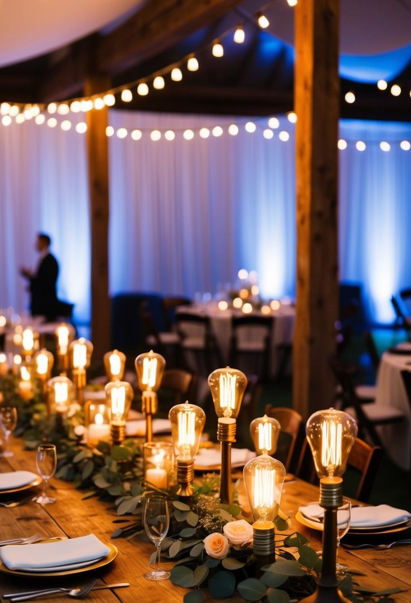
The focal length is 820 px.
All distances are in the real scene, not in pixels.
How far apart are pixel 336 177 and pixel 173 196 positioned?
776cm

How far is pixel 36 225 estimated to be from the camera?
11.8 m

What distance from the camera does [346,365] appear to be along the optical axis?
4.82 m

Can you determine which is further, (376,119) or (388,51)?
(376,119)

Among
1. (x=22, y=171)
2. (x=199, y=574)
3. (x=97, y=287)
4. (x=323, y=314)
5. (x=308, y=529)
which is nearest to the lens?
(x=199, y=574)

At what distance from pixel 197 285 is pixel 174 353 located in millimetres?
3711

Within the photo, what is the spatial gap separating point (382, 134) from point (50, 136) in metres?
5.63

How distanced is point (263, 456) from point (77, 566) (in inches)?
18.4

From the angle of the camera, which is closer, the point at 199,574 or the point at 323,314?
the point at 199,574

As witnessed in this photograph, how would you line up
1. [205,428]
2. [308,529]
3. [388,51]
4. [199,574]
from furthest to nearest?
[388,51] > [205,428] > [308,529] > [199,574]

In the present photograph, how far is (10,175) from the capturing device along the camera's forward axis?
11.6m

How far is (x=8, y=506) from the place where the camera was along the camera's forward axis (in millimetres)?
2307

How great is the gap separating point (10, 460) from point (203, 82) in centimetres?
980

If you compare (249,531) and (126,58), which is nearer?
(249,531)

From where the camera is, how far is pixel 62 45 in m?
7.50

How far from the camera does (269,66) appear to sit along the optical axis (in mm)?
11789

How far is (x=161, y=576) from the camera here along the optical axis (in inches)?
70.1

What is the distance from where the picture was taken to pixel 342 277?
13.8 meters

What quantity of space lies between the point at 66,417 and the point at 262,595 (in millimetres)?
1560

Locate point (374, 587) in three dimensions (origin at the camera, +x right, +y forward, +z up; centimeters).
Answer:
(35, 170, -59)

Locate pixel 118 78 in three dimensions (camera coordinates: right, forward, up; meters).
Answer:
(-1.23, 11.49, 3.15)

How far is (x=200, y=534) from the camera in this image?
6.17 feet

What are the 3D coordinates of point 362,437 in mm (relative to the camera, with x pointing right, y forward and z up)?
(1033, 5370, -891)
